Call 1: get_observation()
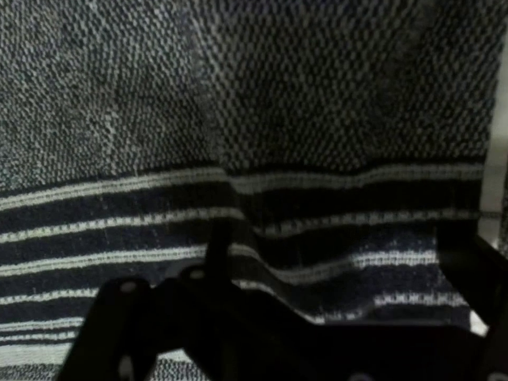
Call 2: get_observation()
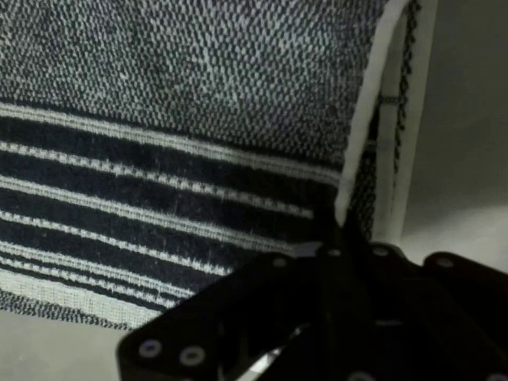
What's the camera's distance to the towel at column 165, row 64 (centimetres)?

16.8 cm

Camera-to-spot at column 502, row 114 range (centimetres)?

18.3 cm

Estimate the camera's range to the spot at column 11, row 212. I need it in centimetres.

21.5 cm

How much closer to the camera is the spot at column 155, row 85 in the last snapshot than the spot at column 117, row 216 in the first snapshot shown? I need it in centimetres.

3.3 cm

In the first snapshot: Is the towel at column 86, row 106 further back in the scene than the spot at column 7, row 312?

no

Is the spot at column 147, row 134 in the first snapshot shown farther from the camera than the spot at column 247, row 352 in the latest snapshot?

yes

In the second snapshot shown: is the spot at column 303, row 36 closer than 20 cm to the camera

yes

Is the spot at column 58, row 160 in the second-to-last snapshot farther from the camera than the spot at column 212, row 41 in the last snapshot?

yes

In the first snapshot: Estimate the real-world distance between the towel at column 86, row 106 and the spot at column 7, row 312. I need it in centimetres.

15.6 cm

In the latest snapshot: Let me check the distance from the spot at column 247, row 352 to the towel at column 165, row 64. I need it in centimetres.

12.2 cm

